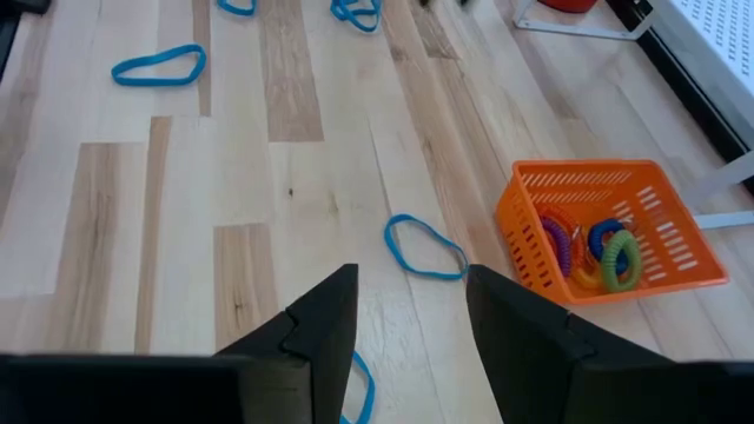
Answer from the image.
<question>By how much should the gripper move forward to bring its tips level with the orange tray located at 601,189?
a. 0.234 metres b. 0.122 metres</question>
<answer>a</answer>
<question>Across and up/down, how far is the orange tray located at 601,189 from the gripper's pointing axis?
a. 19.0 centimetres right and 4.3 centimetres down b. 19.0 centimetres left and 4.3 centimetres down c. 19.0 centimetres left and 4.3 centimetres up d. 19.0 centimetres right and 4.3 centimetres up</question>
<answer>a</answer>
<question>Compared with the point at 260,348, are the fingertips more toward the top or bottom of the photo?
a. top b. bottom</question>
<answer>a</answer>
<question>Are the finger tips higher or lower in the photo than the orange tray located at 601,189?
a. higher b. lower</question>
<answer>b</answer>
